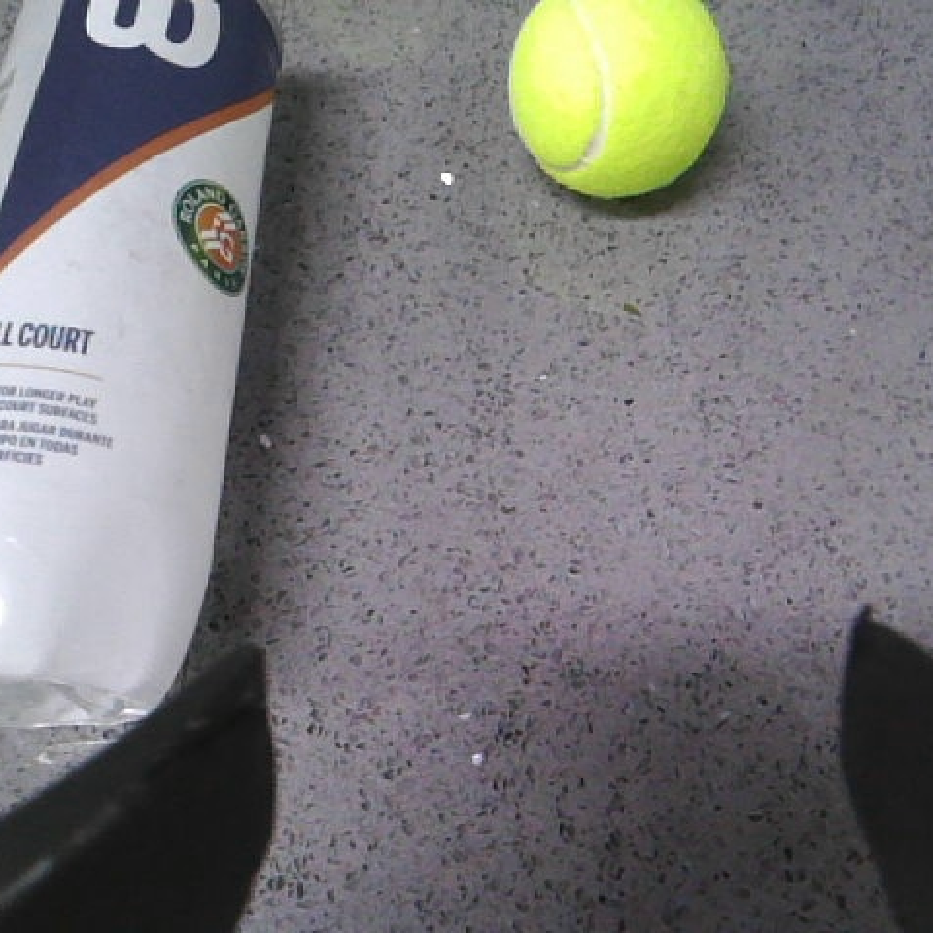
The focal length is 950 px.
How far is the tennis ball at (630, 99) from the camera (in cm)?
28.4
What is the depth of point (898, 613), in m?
0.256
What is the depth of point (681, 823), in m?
0.232
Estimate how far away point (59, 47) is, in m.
0.248
